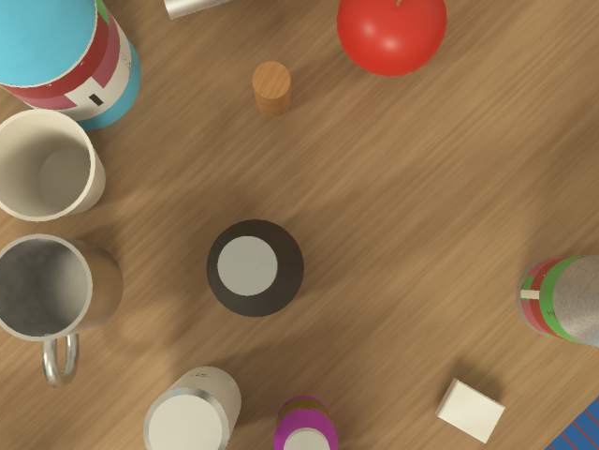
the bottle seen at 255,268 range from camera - 42.8 centimeters
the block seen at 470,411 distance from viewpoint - 63.6 centimeters
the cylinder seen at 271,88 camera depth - 59.9 centimeters
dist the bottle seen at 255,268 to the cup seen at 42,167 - 29.8 centimeters
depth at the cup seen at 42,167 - 65.8 centimeters
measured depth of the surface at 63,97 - 55.3 centimeters
